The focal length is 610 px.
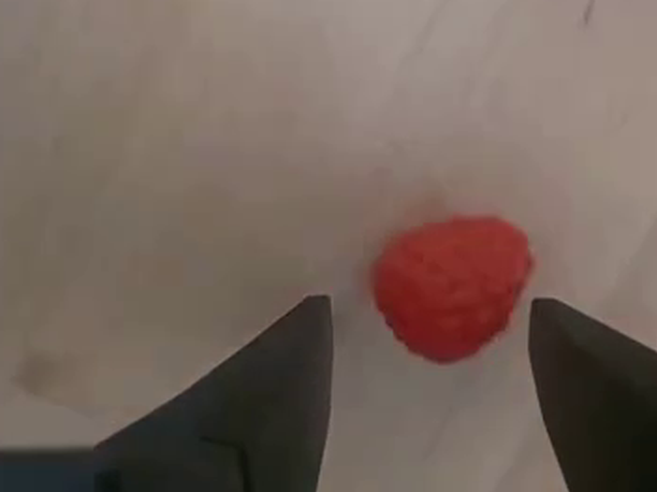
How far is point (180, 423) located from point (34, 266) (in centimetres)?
5.2

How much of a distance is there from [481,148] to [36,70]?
0.243 feet

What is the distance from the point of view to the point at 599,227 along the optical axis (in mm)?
114

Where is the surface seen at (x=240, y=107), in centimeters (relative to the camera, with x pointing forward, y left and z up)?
(10.0, 1.4, 2.3)

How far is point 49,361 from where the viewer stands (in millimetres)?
107

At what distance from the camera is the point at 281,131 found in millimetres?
102

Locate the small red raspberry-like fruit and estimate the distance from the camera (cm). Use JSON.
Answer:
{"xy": [455, 289], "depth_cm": 10.0}

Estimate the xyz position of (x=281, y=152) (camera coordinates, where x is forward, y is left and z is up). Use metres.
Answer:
(0.103, 0.008, 0.016)

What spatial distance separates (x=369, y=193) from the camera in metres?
0.106

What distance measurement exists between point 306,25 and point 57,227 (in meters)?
0.052

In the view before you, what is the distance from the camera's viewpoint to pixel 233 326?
10.9 centimetres

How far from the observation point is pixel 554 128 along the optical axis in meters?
0.108

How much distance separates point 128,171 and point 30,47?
2.3cm

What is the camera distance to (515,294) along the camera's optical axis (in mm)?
105

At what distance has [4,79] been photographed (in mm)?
94
